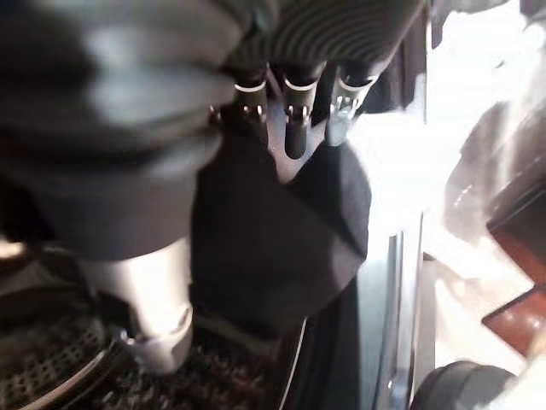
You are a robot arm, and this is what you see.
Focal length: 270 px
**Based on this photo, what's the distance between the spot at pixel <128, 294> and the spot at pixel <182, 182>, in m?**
I'd say 0.036 m.

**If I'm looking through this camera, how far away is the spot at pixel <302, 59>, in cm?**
It's 7.9 cm away.

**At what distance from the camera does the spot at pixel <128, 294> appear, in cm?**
7.3 cm.

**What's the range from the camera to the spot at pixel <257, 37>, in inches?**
Around 2.6 in.

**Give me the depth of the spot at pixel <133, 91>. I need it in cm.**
Its depth is about 4.5 cm.

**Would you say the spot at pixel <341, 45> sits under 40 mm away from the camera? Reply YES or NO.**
NO.

